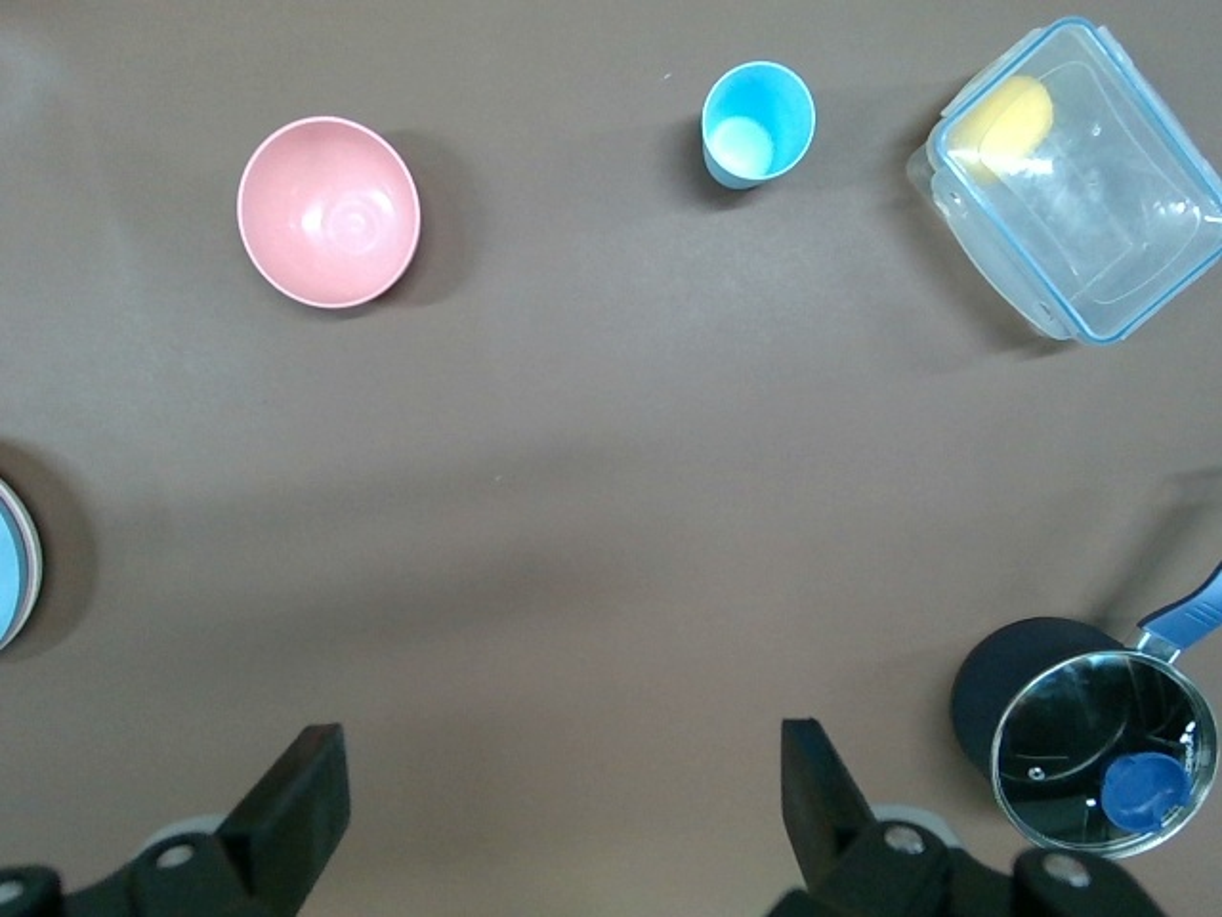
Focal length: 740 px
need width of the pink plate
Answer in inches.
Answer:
roughly 5.2 inches
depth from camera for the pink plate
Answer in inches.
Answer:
roughly 22.7 inches
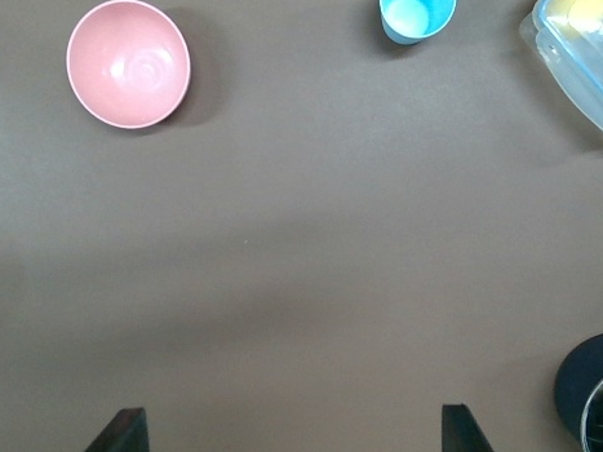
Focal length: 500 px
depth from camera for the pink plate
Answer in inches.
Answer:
roughly 22.7 inches
